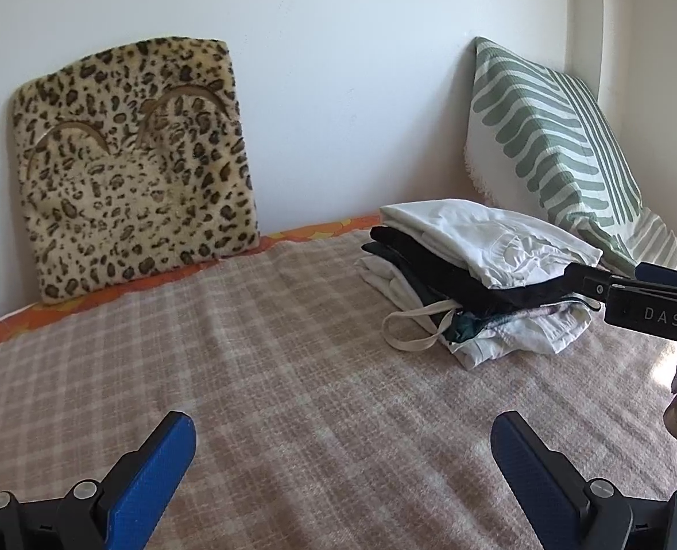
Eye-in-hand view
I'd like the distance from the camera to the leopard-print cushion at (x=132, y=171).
Around 17.1 in.
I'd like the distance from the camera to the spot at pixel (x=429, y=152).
Around 30.7 in.
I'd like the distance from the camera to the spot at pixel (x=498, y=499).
Around 7.4 in.
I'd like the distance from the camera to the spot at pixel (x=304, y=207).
Around 27.3 in.
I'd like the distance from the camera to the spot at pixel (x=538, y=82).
Around 28.0 in.
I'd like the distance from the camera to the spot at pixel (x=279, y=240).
Around 22.1 in.
